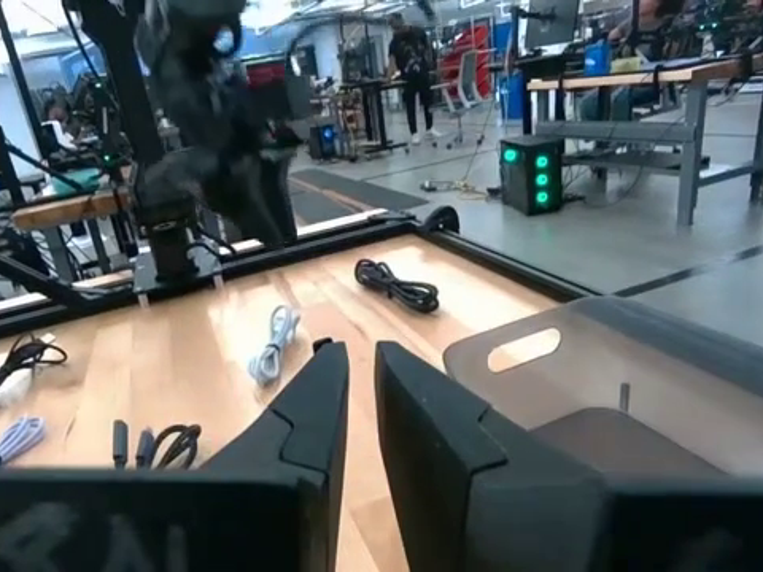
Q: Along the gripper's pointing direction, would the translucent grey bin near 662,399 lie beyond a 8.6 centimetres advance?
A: Yes.
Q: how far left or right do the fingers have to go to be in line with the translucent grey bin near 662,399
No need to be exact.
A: Right: 22 centimetres.
